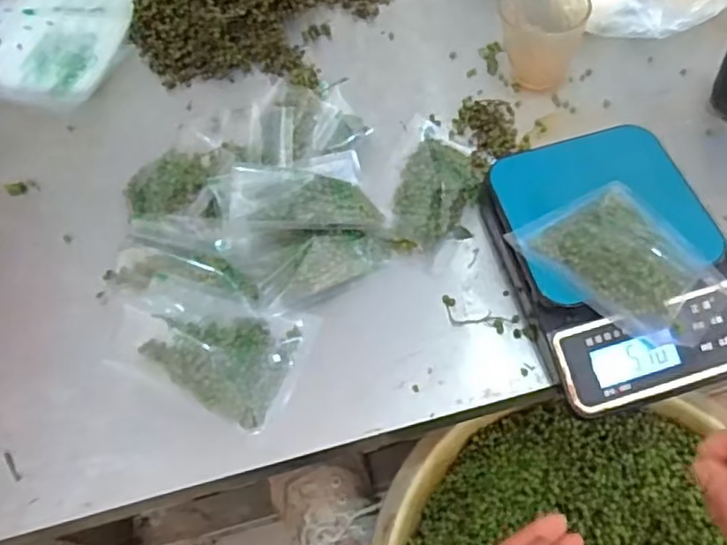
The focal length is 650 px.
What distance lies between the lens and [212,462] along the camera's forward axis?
18.84 inches

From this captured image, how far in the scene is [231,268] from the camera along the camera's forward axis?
54.3cm

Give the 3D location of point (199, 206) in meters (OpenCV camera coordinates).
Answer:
(-0.139, -0.057, 0.568)

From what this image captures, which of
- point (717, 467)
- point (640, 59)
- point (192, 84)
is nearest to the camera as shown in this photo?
point (717, 467)

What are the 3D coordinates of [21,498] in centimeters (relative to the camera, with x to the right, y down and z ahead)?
(-23.5, 15.5, 49.0)

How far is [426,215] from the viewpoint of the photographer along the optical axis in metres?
0.54

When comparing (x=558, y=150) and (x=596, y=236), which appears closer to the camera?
(x=596, y=236)

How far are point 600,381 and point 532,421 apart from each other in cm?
14.6

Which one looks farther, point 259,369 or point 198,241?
point 198,241

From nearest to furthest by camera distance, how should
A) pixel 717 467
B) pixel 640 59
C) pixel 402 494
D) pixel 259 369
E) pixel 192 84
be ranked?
pixel 717 467
pixel 259 369
pixel 402 494
pixel 640 59
pixel 192 84

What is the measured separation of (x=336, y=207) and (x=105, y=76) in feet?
1.11

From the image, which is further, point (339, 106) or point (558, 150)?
point (339, 106)

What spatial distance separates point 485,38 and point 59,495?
55.7cm

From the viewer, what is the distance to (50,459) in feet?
1.67

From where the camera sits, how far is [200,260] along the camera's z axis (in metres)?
0.55

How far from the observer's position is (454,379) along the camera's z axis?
19.26 inches

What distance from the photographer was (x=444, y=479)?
1.972 ft

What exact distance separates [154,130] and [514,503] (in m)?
0.49

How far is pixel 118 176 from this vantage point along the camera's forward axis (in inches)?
25.11

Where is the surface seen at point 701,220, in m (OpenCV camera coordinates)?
(0.251, -0.039, 0.458)

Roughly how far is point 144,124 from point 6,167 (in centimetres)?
13.3

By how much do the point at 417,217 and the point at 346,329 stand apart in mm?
110

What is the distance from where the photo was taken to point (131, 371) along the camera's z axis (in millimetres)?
524
